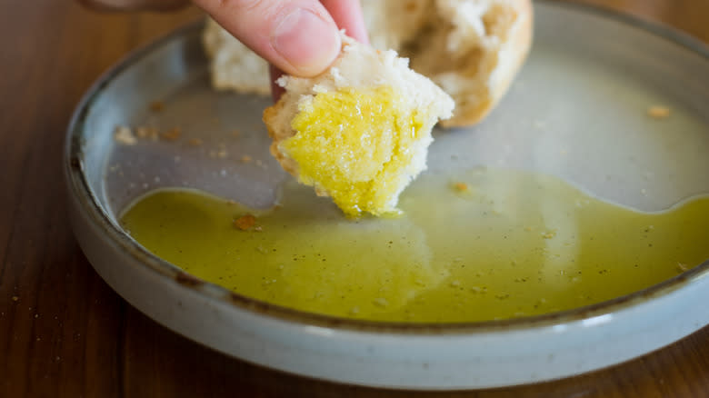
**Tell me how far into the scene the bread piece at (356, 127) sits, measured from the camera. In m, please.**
0.251m

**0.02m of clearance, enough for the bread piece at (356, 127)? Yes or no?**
no

